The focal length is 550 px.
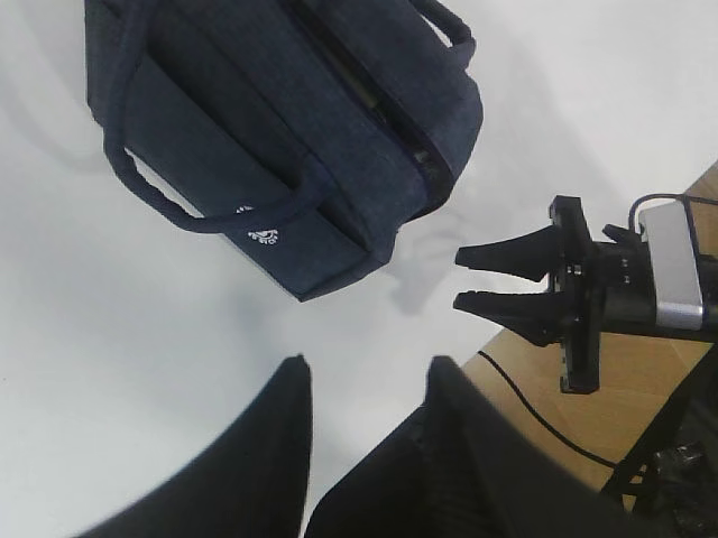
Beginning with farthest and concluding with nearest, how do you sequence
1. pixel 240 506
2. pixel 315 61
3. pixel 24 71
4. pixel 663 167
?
pixel 663 167 > pixel 24 71 > pixel 315 61 > pixel 240 506

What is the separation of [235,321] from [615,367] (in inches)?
44.98

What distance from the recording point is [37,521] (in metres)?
0.370

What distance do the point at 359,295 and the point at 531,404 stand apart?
35.28 inches

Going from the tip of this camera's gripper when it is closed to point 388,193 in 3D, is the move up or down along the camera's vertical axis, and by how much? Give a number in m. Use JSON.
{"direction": "up", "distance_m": 0.067}

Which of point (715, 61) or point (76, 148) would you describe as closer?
point (76, 148)

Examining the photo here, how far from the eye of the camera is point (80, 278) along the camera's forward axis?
15.78 inches

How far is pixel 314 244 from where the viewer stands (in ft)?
1.150

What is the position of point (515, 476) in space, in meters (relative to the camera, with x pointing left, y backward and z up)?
(-0.021, -0.074, -0.030)

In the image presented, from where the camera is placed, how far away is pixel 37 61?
41.4 cm

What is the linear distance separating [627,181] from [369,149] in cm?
40.8

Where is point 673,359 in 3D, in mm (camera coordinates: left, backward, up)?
(-771, -1366, -266)

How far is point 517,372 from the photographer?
123.1 cm

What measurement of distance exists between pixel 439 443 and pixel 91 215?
379 mm

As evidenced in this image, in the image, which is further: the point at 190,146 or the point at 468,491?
the point at 190,146

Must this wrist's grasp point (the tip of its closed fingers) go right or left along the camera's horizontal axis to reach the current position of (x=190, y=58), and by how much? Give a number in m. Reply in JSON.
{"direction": "left", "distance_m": 0.090}

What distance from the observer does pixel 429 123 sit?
31.9 cm

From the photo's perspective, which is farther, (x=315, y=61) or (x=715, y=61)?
(x=715, y=61)

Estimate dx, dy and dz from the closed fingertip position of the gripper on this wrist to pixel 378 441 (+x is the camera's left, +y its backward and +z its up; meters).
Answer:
(-0.013, -0.337, -0.122)

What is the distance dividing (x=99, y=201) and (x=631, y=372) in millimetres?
1277

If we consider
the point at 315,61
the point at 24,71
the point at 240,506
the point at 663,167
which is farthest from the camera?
the point at 663,167

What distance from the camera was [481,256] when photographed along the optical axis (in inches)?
15.70

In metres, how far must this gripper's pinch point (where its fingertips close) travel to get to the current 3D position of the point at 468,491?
0.041

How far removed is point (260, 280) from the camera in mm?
444

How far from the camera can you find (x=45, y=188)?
1.320 ft

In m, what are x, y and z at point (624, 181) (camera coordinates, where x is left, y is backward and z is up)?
(-0.282, -0.592, 0.074)

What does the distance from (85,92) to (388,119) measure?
0.255 metres
